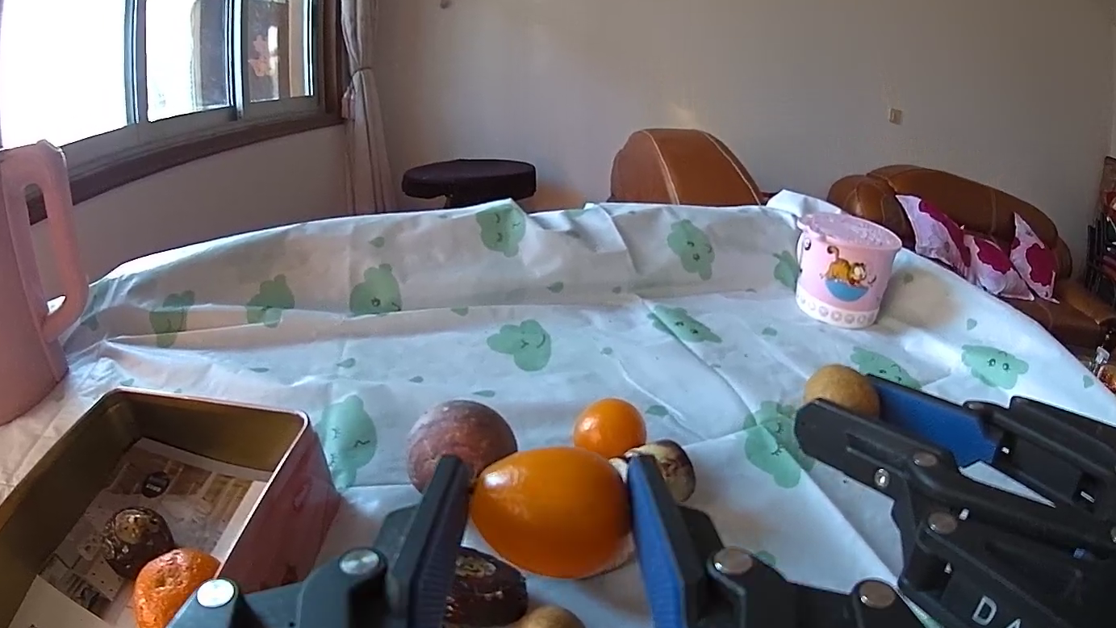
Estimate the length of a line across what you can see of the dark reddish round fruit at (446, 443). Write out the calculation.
True size ≈ 4.4 cm
Edge pixels: (408, 451), (510, 430)
Size in the image = √((510 − 408)² + (451 − 430)²) = 104 px
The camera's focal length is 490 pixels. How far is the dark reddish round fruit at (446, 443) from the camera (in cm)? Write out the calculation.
Depth = focal length × true size ÷ size in the image = 490 × 4.4 ÷ 104 = 20.7 cm
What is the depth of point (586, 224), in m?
0.44
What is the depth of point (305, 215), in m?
1.85
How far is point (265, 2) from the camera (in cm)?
138.0
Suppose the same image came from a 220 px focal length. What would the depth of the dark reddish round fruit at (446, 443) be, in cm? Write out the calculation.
Depth = focal length × true size ÷ size in the image = 220 × 4.4 ÷ 104 = 9.3 cm
